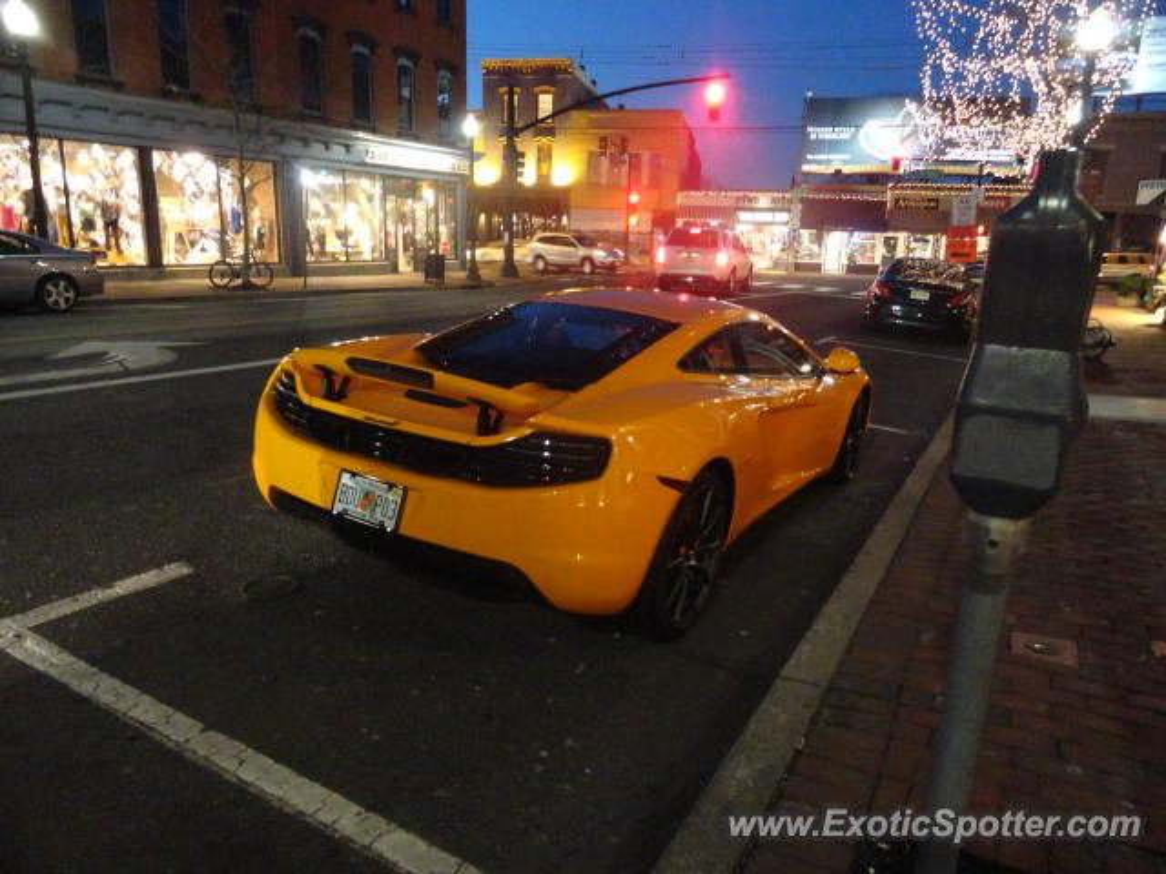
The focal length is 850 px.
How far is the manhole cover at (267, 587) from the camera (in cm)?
394.5
